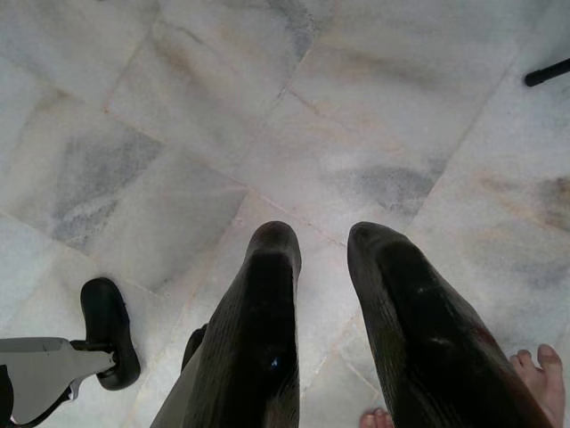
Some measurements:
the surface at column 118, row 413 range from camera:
25.1 inches
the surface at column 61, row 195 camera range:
25.9 inches
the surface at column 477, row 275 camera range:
25.0 inches
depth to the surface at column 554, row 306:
24.7 inches
